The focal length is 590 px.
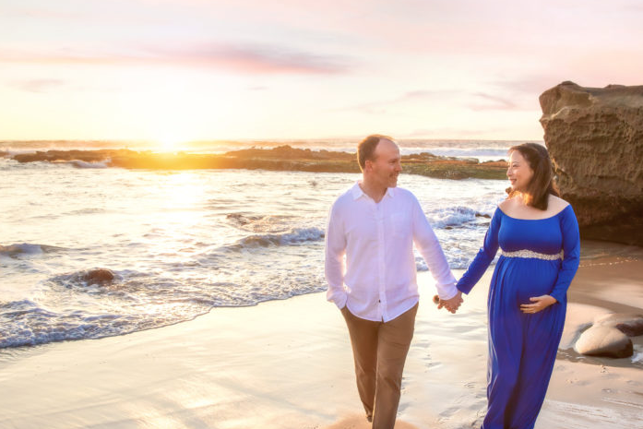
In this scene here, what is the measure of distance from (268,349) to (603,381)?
302cm

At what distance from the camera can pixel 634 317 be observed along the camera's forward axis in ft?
19.4

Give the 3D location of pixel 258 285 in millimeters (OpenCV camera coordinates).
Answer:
(-875, 1007, 8423)

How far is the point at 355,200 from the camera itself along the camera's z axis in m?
3.52

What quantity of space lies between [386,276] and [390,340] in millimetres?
397

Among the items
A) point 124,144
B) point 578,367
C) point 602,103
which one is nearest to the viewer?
point 578,367

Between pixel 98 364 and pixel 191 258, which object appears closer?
pixel 98 364

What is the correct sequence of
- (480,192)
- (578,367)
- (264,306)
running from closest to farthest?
(578,367) → (264,306) → (480,192)

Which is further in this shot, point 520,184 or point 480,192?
point 480,192

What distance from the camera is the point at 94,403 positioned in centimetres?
454

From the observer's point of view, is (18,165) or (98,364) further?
(18,165)

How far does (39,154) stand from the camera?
3963 cm

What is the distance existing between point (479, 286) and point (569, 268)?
4.64m

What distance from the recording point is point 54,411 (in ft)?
14.6

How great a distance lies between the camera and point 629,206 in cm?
1006

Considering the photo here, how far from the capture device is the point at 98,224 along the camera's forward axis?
43.9 feet

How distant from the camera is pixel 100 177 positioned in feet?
83.3

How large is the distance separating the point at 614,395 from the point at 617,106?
22.8ft

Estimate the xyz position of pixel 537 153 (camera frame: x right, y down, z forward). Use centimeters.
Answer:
(137, -38, 370)

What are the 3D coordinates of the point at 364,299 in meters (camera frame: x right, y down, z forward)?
(0.26, 0.51, 3.55)

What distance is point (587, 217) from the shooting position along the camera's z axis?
10.7m

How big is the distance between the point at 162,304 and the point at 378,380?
14.9 ft

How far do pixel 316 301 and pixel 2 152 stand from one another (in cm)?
4485
